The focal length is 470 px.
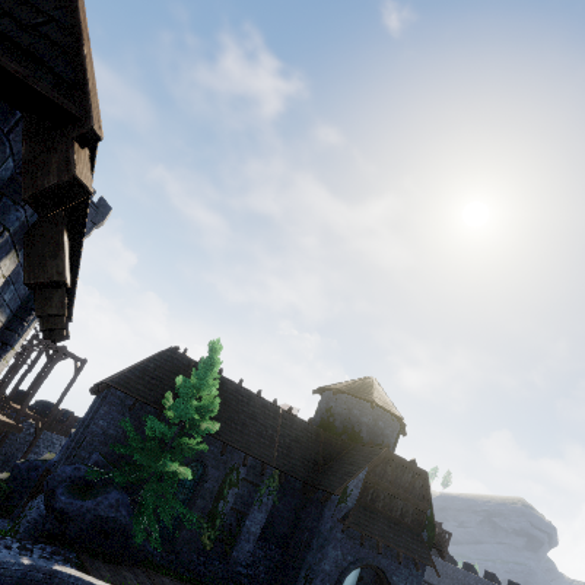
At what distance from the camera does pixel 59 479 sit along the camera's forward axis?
17758 millimetres

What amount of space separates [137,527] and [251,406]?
371 inches

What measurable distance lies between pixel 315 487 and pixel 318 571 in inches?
154

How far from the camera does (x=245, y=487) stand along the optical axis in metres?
24.0

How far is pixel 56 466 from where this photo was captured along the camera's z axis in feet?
79.6

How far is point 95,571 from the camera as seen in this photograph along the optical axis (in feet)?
51.6

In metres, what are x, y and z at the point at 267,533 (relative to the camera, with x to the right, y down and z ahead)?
(-1.27, 12.51, 24.01)

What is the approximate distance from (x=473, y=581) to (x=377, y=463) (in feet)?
104

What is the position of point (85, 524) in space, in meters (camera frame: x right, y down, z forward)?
(-7.75, 8.72, 17.36)

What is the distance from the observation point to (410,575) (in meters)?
23.7

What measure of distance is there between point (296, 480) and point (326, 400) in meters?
6.17

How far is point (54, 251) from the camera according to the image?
3.72 meters

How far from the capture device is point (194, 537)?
22.4 metres

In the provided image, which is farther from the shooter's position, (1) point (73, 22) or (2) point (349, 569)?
(2) point (349, 569)

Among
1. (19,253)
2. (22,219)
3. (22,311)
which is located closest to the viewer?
(22,219)

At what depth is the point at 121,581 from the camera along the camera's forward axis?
628 inches

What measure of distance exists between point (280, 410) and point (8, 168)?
25158 mm

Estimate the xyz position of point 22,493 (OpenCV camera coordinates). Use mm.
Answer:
(-14368, 10777, 24722)

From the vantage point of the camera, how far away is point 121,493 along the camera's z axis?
18328mm

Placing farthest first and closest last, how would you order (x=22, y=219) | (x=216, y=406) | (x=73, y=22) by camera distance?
(x=216, y=406) > (x=22, y=219) > (x=73, y=22)

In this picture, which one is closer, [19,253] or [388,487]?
[19,253]

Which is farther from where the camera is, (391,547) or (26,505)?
(391,547)

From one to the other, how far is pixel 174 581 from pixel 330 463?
10.4 metres
